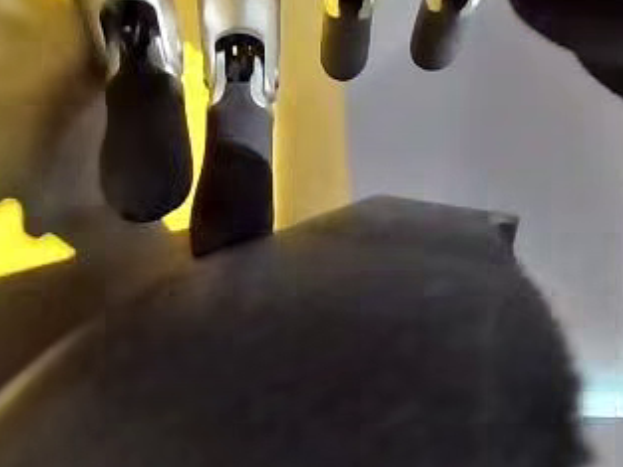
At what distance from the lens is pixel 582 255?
0.608 m

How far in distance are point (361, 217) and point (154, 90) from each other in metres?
0.052

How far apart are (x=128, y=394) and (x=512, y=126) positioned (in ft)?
1.860

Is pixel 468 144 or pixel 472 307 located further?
pixel 468 144

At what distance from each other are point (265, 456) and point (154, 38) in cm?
8.0

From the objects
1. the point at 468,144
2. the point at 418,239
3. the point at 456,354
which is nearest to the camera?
the point at 456,354

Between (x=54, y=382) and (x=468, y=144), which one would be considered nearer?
(x=54, y=382)

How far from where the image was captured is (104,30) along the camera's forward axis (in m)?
0.118

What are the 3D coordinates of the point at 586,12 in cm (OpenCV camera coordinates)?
(3.3, -2.6, 6.6)

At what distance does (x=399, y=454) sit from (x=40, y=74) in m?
0.103

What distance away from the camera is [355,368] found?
3.78 inches

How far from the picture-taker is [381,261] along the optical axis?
10.1 centimetres

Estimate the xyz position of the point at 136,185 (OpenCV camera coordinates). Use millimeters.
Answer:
(-36, -10, 128)

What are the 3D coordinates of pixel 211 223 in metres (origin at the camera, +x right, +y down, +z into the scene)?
(-0.026, -0.003, 0.164)

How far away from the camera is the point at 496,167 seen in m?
0.621

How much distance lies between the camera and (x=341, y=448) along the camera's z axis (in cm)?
9.1

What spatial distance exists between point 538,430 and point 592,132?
58.4cm

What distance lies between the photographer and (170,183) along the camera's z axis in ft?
0.428

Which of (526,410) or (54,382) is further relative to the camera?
(54,382)

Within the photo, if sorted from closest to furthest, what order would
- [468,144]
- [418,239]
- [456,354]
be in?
[456,354] < [418,239] < [468,144]

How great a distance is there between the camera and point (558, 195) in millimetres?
608

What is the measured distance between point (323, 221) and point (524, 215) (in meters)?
0.534

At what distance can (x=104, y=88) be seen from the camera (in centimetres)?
13.2
